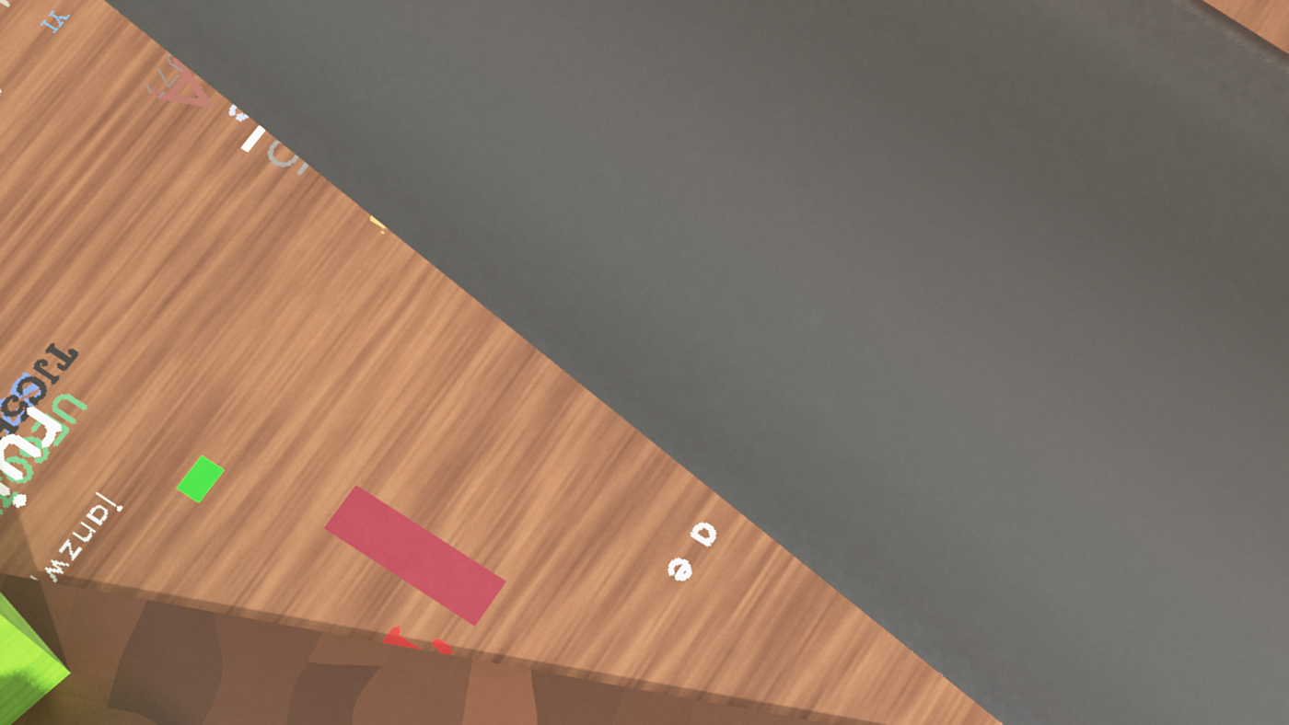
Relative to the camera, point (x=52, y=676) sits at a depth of 19.6 inches.
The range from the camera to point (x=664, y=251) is 7.8 inches.
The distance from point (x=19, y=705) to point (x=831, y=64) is 14.4 inches.
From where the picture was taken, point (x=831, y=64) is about 7.5 inches away.
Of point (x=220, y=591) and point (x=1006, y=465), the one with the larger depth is point (x=220, y=591).
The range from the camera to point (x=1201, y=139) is 7.3 inches.
